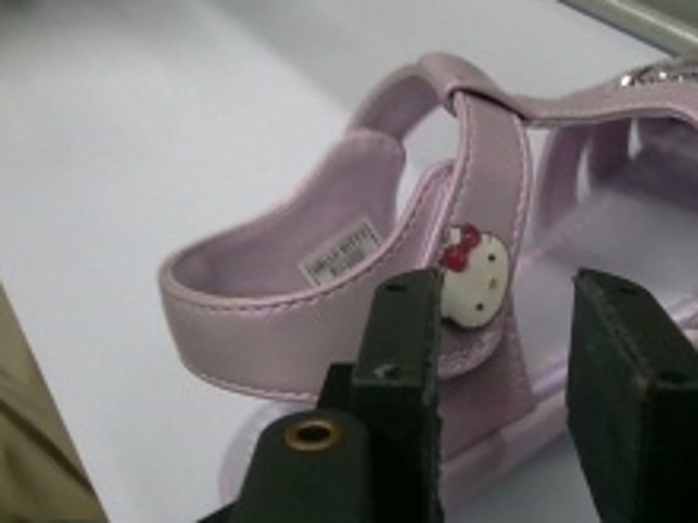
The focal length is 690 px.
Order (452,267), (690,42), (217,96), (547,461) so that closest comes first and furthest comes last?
(452,267), (547,461), (690,42), (217,96)

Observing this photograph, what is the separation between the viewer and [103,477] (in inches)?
6.99

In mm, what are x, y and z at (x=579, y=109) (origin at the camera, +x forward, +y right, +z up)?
(150, 52, 34)

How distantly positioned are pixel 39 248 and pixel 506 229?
0.179 m

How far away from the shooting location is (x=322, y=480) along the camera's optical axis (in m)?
0.062

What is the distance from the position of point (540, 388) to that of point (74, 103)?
0.241m

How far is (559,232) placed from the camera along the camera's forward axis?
0.191m

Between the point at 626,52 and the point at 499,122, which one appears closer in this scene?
the point at 499,122

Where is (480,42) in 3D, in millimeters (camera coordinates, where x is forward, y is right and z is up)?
(262, 51, 84)

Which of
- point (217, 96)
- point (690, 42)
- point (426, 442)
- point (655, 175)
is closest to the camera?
point (426, 442)

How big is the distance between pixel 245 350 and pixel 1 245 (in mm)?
170

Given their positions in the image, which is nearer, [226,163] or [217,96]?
[226,163]

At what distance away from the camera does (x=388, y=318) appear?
0.278 ft

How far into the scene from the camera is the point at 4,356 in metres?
0.344

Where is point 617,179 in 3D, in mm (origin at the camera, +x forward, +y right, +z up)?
(198, 80, 25)

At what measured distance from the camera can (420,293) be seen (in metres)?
0.091

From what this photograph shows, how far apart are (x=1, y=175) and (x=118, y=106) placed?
50 millimetres

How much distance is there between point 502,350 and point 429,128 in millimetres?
133

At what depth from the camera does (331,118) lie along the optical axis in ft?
0.823

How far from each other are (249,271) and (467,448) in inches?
2.66

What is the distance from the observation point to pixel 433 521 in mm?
73

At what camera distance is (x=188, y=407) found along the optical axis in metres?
0.185

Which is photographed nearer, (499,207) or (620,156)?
(499,207)
